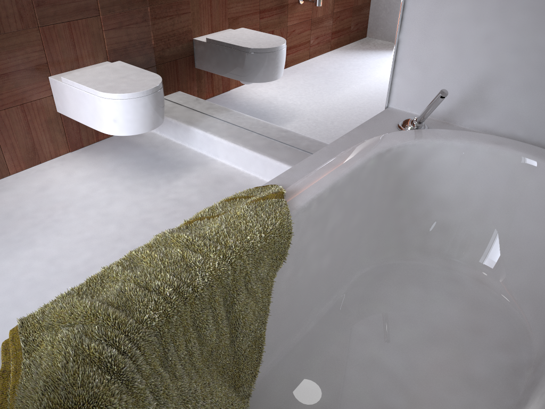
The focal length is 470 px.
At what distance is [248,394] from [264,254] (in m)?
0.35

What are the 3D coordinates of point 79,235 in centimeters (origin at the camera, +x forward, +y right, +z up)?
(190, -78, -12)

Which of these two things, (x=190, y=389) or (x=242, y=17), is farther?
(x=242, y=17)

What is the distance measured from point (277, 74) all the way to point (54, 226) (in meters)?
1.17

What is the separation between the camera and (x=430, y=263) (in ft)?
5.48

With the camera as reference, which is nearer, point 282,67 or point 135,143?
point 282,67

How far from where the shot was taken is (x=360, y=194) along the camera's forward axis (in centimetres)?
149

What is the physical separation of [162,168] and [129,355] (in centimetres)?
164

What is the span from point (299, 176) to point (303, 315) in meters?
0.42

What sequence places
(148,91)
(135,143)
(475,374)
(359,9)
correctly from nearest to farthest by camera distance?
1. (475,374)
2. (359,9)
3. (148,91)
4. (135,143)

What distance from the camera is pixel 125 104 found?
203 cm

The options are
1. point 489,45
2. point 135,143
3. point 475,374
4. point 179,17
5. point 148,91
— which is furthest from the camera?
point 135,143

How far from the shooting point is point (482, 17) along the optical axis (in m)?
1.54

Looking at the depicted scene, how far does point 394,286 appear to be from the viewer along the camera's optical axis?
1578 mm

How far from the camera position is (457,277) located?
5.32 ft

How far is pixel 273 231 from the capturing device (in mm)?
1126

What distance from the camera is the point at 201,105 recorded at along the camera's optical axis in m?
2.60

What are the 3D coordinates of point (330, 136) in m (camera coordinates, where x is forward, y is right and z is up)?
(2.12, 0.26, 0.31)

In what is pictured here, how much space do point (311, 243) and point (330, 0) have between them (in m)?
1.04

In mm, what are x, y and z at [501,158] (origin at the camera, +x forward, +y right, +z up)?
(1544, 750, 149)

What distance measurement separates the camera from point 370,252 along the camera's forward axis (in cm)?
165

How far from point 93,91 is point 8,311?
98 cm

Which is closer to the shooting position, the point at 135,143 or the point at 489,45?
the point at 489,45
